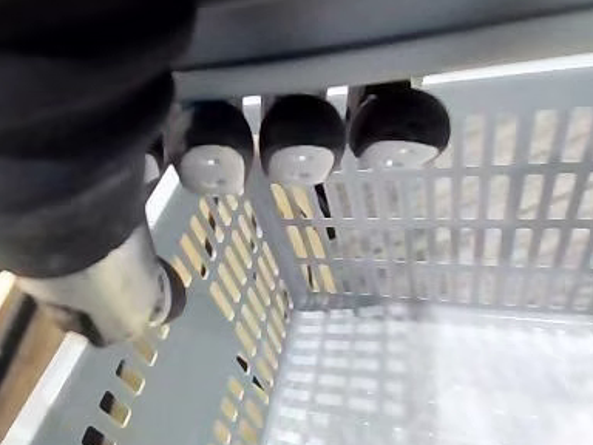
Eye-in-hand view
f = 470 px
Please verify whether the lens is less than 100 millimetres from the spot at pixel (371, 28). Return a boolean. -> true
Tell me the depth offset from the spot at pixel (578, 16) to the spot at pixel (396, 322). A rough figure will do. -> The depth gap between the spot at pixel (578, 16) and the farther spot at pixel (396, 322) is 297 millimetres.
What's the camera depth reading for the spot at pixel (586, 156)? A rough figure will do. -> The spot at pixel (586, 156) is at a depth of 263 millimetres.
